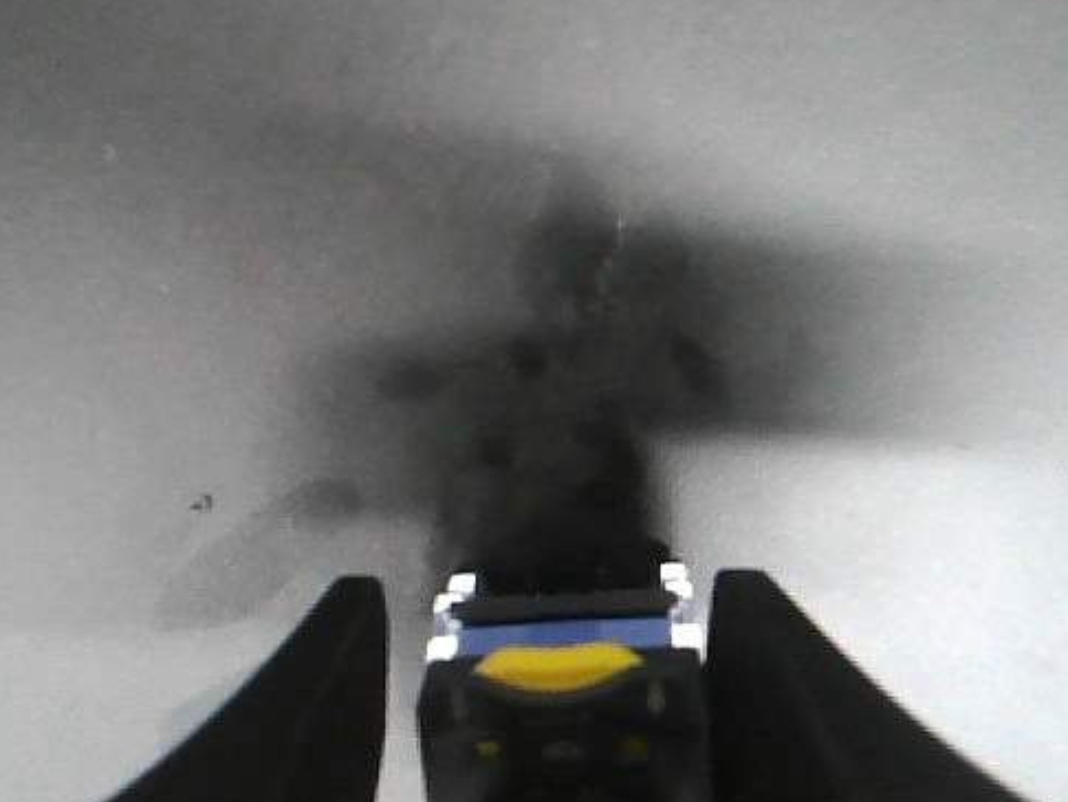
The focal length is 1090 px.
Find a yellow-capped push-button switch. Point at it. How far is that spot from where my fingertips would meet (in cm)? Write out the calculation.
Where the fingertips would meet: pixel (553, 650), depth ≈ 12.0 cm
Yellow-capped push-button switch: pixel (545, 668), depth ≈ 9.5 cm
Ahead = object depth - fingertip depth = 9.5 - 12.0 = -2.5 cm
Right of the fingertips ≈ -0.1 cm
Down from the fingertips ≈ -0.5 cm
Straight-line distance = √(ahead² + right² + down²) = √((-2.5)² + (-0.1)² + (-0.5)²) = 2.6 cm
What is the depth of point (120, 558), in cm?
14.3
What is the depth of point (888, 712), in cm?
8.6
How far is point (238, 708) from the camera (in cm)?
8.9
